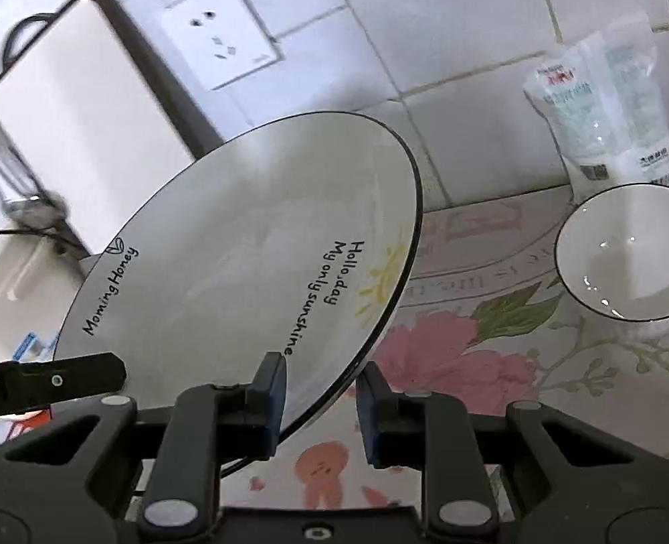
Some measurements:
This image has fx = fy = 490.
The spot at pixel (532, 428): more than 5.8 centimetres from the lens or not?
yep
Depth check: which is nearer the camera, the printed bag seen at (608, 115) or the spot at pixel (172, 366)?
The spot at pixel (172, 366), I think.
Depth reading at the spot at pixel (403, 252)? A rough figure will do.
Roughly 15 centimetres.
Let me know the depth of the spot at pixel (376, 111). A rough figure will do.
The spot at pixel (376, 111) sits about 44 centimetres away.
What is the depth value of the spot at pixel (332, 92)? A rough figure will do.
The camera is 44 centimetres from the spot at pixel (332, 92).
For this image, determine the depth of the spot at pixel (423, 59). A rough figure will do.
It's 39 centimetres away.
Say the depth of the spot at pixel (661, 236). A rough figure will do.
About 30 centimetres.
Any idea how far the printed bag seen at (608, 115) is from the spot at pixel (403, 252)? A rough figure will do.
Just about 29 centimetres.
